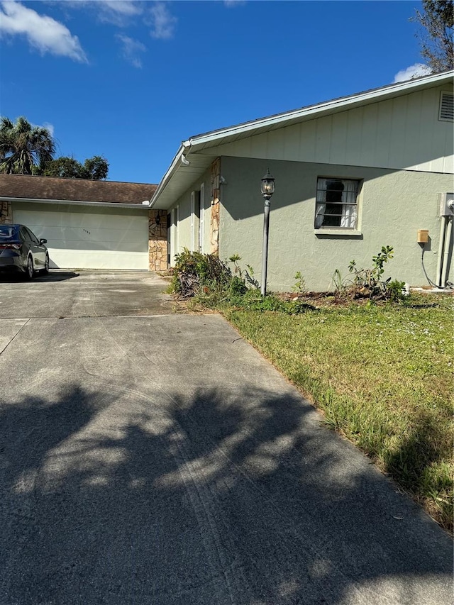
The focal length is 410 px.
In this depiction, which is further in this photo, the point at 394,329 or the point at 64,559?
the point at 394,329

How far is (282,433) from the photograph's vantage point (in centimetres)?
302

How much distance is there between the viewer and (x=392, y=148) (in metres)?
9.11

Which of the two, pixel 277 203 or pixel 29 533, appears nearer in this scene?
pixel 29 533

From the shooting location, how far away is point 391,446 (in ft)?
9.05

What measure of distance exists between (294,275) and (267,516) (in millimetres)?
7073

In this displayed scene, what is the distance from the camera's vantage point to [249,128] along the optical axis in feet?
24.9

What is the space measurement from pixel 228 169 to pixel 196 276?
89.4 inches

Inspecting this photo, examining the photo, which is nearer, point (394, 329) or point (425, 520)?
point (425, 520)

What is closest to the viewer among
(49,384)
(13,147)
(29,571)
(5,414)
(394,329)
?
(29,571)

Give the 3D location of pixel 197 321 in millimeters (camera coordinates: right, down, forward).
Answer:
(-445, 289, 6184)

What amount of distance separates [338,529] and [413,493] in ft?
1.93

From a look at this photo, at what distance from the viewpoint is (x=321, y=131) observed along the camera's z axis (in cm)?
864

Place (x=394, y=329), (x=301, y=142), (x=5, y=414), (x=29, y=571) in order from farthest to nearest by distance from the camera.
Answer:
(x=301, y=142) > (x=394, y=329) > (x=5, y=414) > (x=29, y=571)

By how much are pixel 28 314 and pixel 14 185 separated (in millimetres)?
12187

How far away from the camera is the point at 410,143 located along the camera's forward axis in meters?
9.19

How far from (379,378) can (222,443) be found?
1822 mm

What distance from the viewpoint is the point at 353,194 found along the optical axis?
30.3ft

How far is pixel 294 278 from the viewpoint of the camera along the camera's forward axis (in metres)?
8.92

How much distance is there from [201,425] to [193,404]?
35 centimetres

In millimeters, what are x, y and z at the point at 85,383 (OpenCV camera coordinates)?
(-1315, 751, 3801)

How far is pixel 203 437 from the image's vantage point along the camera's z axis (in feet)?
9.66

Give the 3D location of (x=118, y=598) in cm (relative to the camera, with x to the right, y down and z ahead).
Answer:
(-44, 121, 167)
